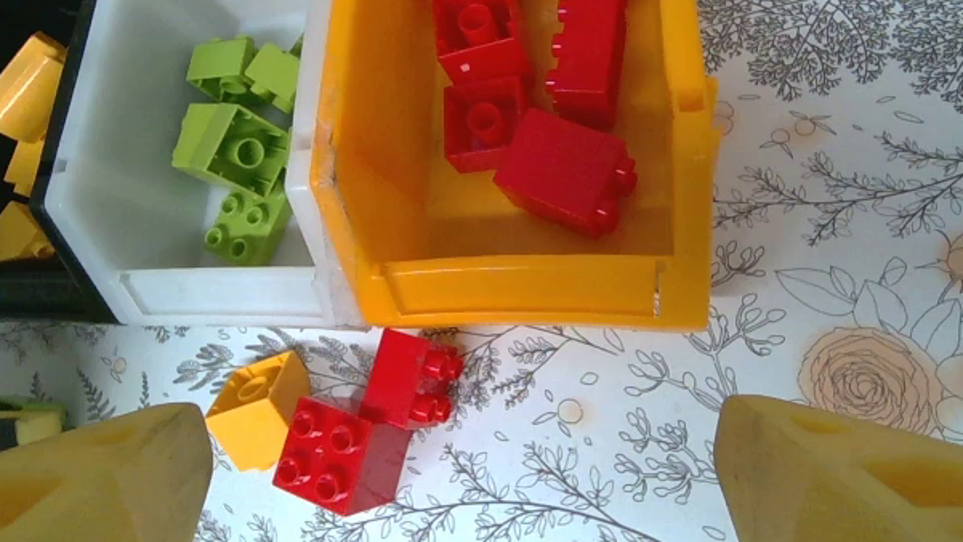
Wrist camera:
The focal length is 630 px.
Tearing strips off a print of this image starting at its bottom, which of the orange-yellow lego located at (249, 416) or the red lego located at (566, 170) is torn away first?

the orange-yellow lego

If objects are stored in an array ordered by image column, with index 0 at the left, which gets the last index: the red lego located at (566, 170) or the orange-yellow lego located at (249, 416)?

the red lego

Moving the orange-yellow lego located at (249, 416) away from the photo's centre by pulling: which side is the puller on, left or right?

left

